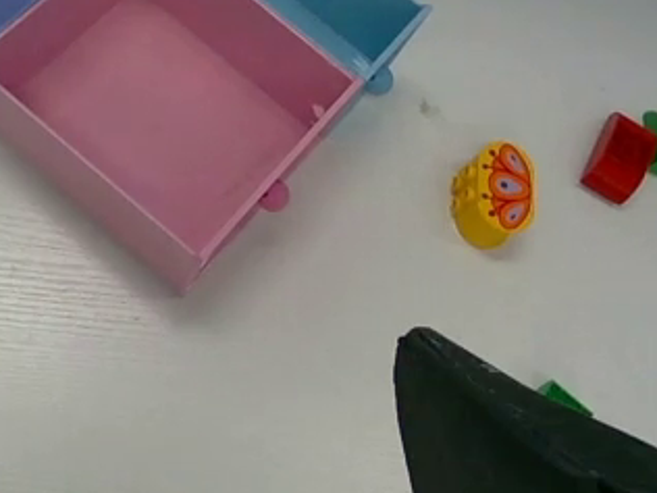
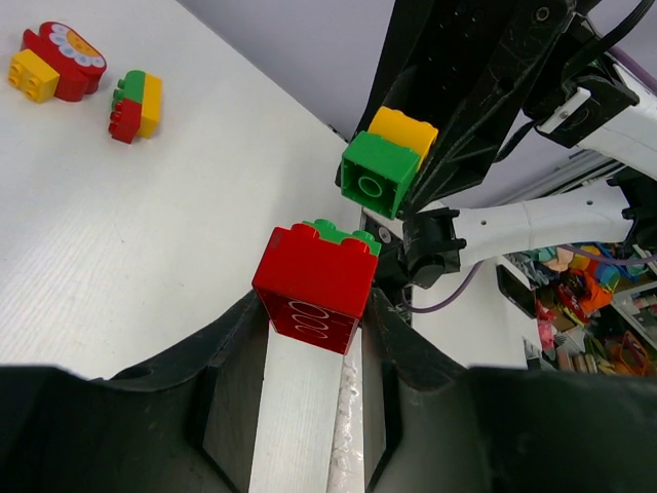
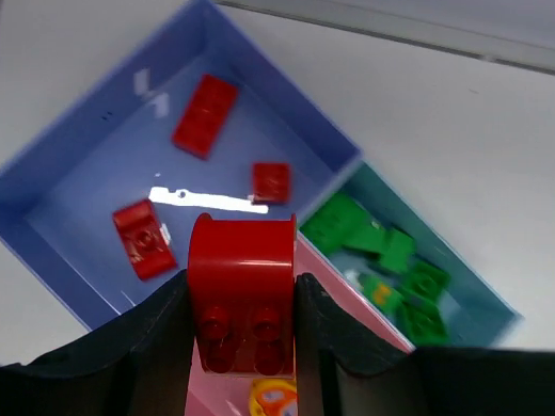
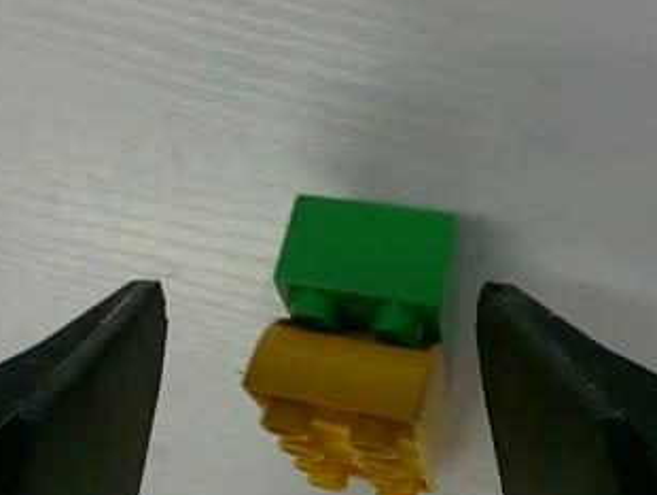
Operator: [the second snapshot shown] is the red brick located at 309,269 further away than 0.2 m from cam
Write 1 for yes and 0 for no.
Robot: 0
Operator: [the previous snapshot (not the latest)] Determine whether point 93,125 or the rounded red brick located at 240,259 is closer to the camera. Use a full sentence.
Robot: From the camera's viewpoint, the closer of point 93,125 and the rounded red brick located at 240,259 is the rounded red brick located at 240,259.
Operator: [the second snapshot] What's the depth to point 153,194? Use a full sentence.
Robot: The distance between the lens and point 153,194 is 0.420 m.
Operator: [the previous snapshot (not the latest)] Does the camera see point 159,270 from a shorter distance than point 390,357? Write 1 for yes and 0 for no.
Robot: 0
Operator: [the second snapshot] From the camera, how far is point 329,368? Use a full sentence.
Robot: Point 329,368 is at a depth of 0.483 m.
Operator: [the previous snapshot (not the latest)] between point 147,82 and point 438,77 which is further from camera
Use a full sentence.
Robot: Comparing how far point 147,82 and point 438,77 are from the camera, the farther is point 438,77.
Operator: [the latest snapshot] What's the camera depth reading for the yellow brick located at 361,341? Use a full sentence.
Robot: The range from the camera to the yellow brick located at 361,341 is 0.150 m.
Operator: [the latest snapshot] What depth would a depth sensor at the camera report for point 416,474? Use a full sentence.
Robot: Point 416,474 appears at a camera distance of 0.169 m.
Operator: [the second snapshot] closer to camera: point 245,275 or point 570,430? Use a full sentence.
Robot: For point 245,275 versus point 570,430, closer to the camera is point 570,430.
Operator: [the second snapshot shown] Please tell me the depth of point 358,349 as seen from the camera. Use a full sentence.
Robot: Point 358,349 appears at a camera distance of 0.529 m.
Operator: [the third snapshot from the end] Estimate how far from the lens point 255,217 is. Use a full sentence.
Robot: The distance from the camera to point 255,217 is 0.503 m.
